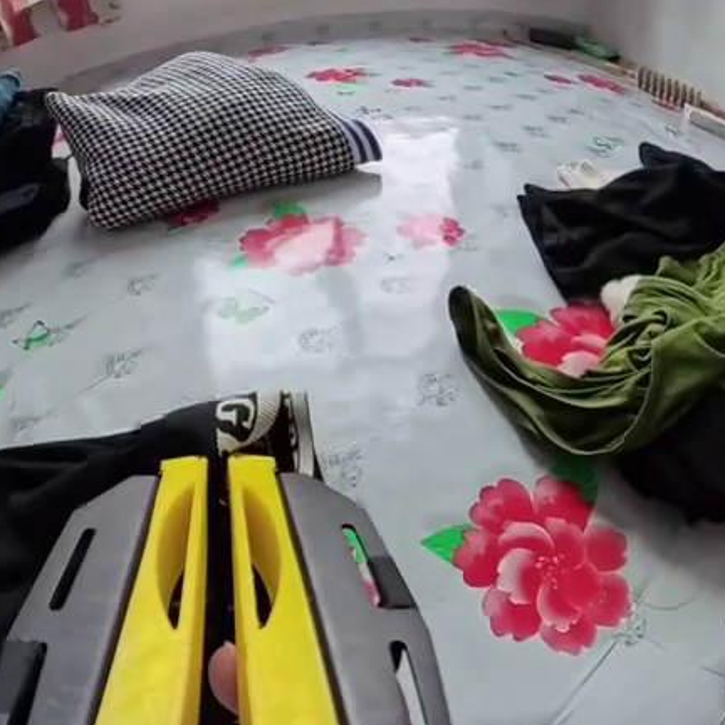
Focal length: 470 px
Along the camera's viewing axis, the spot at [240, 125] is 0.608 m out.
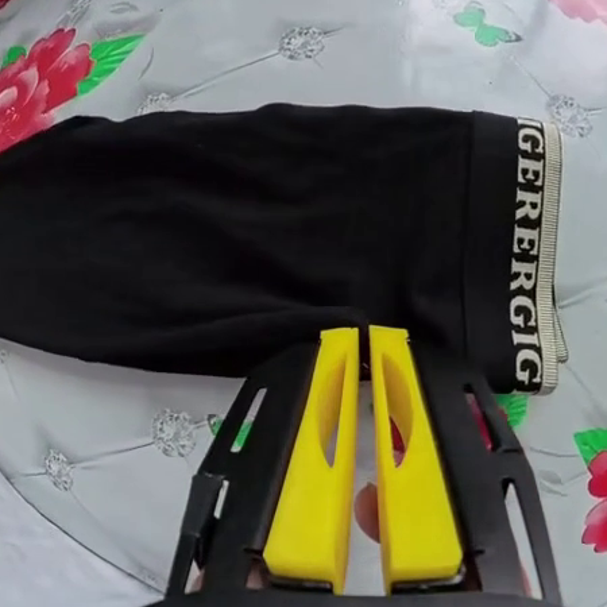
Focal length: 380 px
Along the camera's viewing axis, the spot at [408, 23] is 0.230 m out.
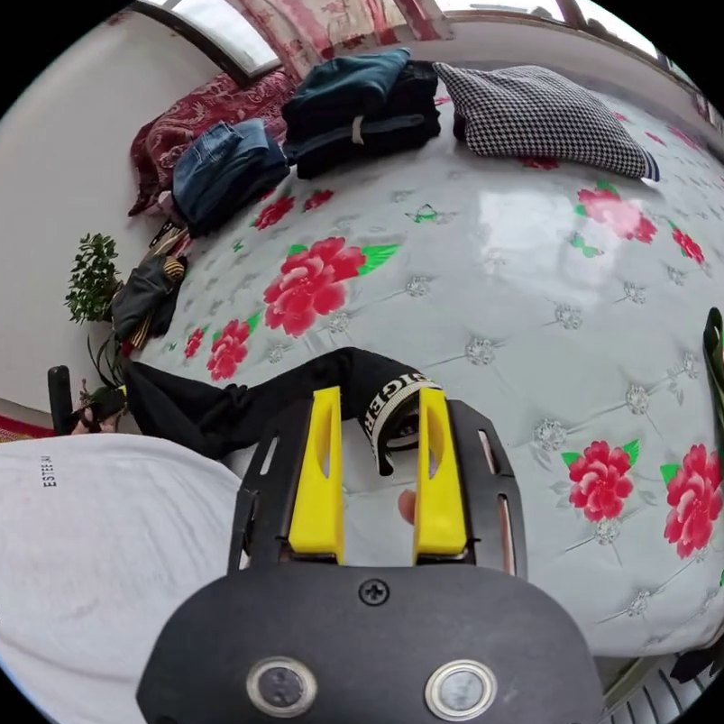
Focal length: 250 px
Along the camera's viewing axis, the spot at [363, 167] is 0.533 m out.
